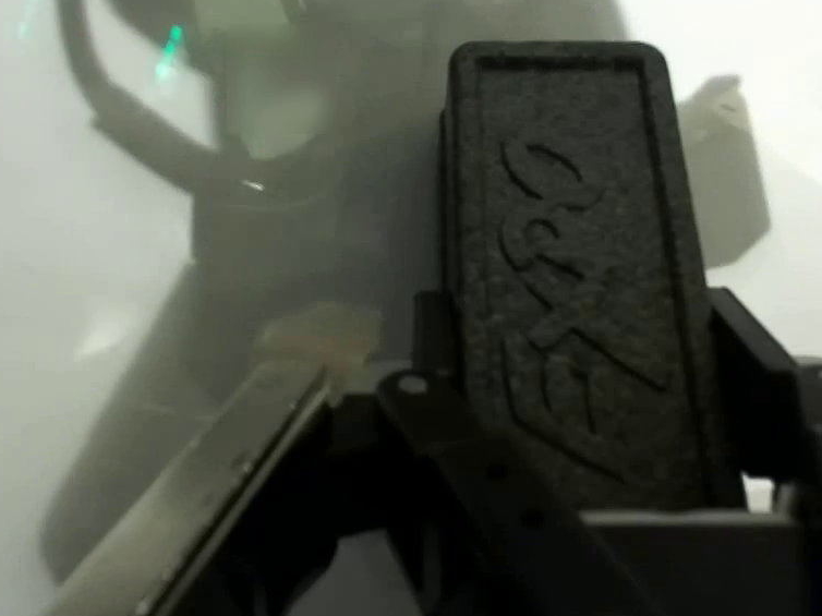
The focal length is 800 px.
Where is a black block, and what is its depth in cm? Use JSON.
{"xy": [570, 193], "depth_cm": 16.9}
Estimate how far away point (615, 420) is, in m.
0.14
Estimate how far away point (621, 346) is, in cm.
15.3
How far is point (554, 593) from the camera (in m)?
0.07
